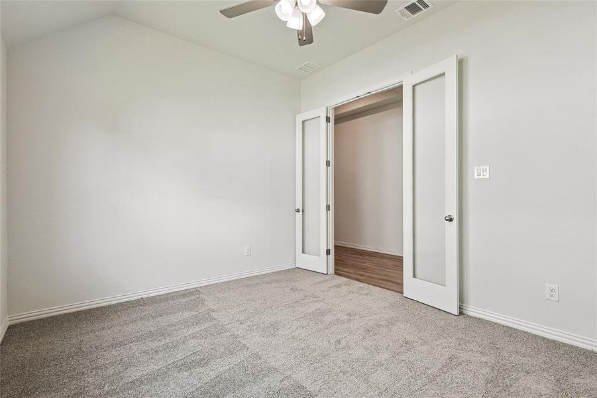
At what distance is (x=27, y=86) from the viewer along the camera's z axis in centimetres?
251

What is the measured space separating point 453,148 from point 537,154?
1.99ft

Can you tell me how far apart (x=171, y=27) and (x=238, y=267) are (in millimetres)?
2982

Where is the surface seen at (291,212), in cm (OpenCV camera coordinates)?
(-10, 21, 441)

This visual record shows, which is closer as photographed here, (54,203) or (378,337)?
(378,337)

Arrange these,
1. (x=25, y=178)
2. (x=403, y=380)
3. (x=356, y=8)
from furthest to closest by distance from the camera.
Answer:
(x=25, y=178)
(x=356, y=8)
(x=403, y=380)

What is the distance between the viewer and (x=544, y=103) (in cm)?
222

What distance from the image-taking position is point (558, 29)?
7.10 feet

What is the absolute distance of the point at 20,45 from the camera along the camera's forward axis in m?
2.47

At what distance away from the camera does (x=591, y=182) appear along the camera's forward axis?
6.59 ft

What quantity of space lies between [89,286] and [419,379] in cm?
300

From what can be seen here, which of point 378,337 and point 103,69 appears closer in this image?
point 378,337

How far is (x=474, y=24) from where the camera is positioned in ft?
8.58

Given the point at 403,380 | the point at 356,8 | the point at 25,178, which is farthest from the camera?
the point at 25,178

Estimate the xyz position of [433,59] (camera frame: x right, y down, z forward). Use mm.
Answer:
(1397, -1449, 2930)

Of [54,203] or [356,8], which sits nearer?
[356,8]

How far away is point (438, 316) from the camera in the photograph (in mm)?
2578

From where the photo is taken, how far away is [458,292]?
102 inches

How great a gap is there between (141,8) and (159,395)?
332 cm

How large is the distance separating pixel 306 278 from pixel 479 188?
2.28m

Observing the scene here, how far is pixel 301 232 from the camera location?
14.3ft

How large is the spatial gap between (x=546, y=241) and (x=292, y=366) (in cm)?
215

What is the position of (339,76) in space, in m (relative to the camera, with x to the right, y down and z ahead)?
(0.58, -1.73, 3.99)
